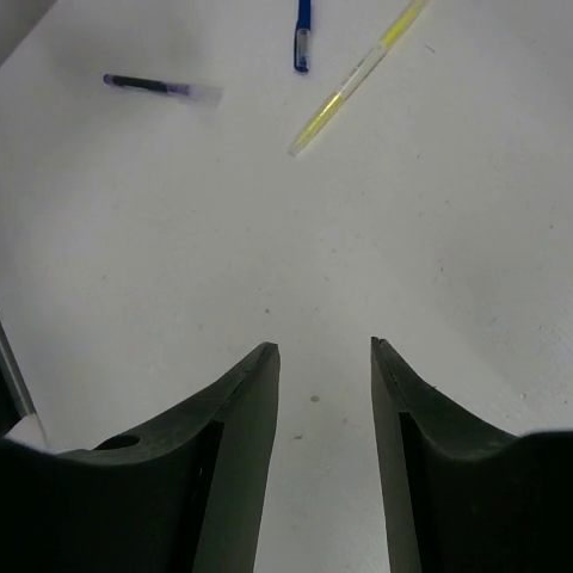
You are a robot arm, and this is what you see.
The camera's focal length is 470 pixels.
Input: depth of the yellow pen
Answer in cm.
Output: about 33.9 centimetres
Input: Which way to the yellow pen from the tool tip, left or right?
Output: right
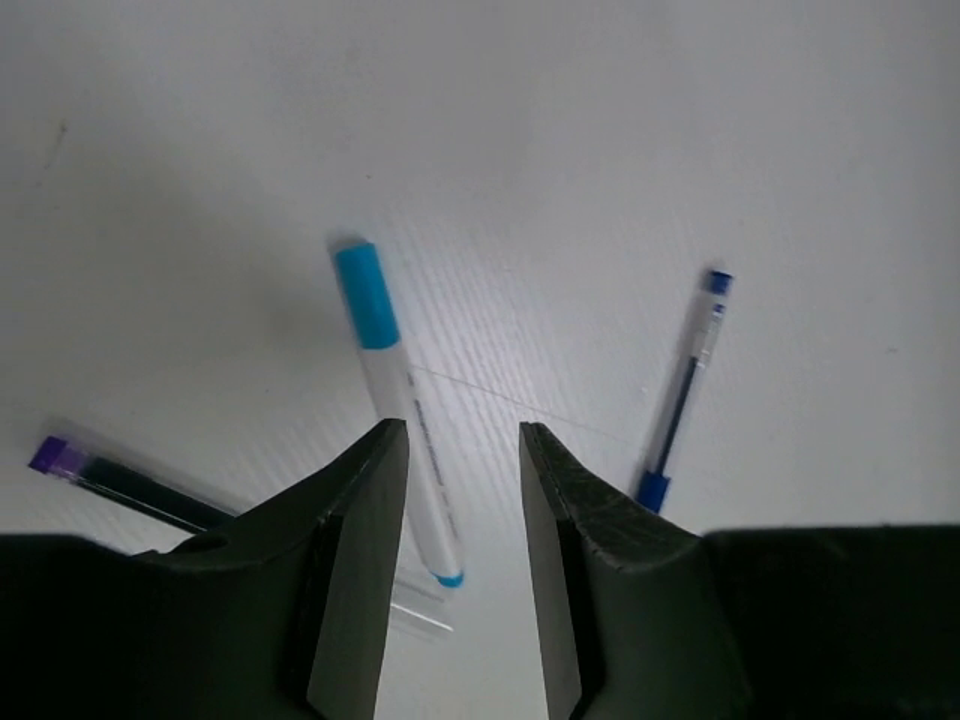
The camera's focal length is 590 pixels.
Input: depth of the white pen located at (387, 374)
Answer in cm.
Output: about 18.7 centimetres
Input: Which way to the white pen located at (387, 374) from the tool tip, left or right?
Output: left
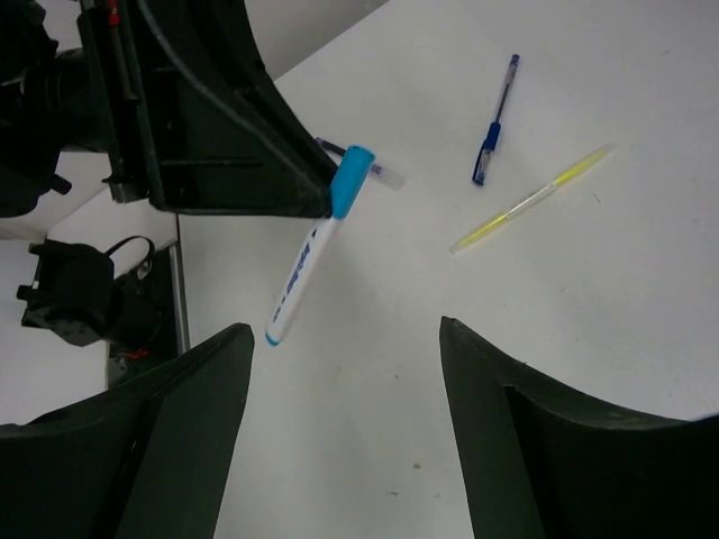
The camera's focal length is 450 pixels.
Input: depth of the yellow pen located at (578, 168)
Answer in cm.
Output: about 36.3 centimetres
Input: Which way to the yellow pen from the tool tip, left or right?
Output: right
